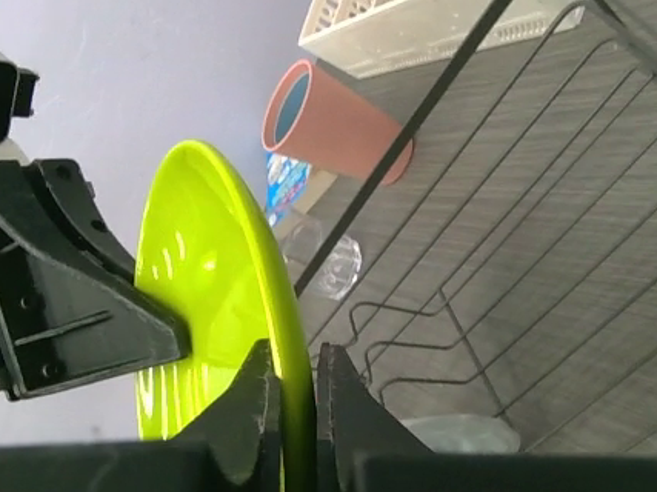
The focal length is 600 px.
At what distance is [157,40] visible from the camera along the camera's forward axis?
804 millimetres

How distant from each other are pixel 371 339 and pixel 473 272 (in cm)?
13.5

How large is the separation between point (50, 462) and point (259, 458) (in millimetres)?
43

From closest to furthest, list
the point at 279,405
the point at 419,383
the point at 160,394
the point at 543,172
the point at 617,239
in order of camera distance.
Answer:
the point at 279,405
the point at 160,394
the point at 617,239
the point at 543,172
the point at 419,383

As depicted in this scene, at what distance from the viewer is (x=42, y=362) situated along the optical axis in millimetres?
239

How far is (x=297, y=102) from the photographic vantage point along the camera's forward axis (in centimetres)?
57.7

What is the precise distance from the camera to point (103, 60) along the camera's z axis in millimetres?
779

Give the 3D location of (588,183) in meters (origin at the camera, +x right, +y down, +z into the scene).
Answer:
(0.169, -0.040, 0.396)

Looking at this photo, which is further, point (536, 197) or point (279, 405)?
point (536, 197)

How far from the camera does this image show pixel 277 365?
0.371 ft

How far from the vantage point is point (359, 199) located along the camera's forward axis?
41.0 centimetres

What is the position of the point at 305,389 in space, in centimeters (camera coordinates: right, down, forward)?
(-0.4, 2.7, 11.1)

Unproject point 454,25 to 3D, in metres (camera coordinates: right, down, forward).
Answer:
(0.106, -0.185, 0.516)

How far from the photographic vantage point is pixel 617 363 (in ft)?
1.10

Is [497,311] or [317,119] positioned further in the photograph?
[317,119]

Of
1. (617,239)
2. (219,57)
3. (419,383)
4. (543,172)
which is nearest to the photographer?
(617,239)

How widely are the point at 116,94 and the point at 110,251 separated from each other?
0.61 m

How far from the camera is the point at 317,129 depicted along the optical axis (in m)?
0.53

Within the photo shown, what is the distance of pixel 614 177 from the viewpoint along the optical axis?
0.38 m

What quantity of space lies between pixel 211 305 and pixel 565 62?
0.36m

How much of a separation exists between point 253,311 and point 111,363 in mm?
80

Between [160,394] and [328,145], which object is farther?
[328,145]

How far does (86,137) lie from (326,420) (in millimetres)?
774
